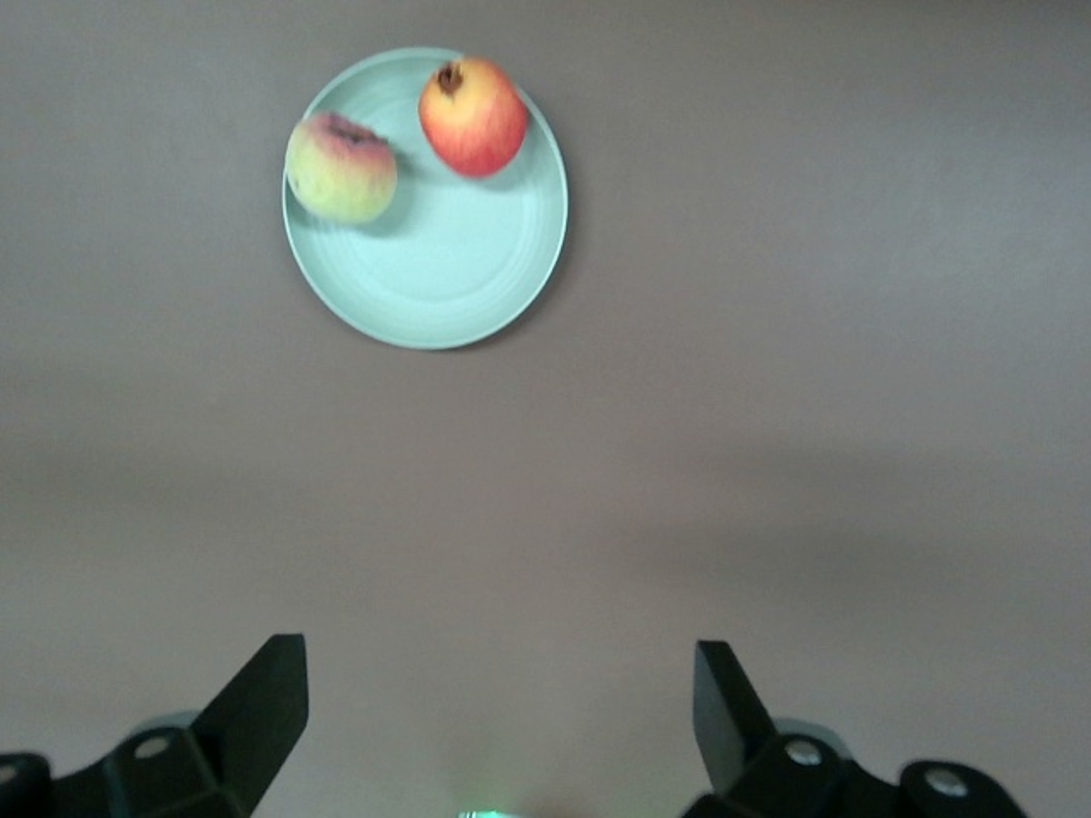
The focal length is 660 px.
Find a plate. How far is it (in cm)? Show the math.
Position in the image: (461, 254)
Endpoints: (425, 48), (425, 348)
Span in pixels = 348 − 48 = 300 px
True span ≈ 23.1 cm
Distance = focal length × true span ÷ span in pixels = 660 × 23.1 ÷ 300 = 50.8 cm
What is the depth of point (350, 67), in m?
0.522
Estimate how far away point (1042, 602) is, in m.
0.597
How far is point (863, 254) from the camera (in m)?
0.540
